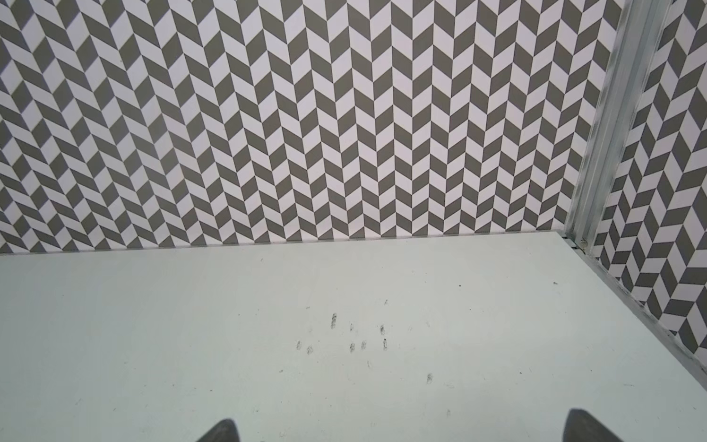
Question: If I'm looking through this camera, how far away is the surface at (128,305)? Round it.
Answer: 39 cm

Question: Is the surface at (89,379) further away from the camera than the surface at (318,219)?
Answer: No

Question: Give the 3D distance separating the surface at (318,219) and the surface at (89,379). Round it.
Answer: 30 cm

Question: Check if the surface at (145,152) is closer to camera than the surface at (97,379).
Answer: No

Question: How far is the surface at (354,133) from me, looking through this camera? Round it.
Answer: 44 cm

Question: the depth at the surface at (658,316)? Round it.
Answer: 32 cm

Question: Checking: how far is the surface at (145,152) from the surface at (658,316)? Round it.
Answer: 67 cm

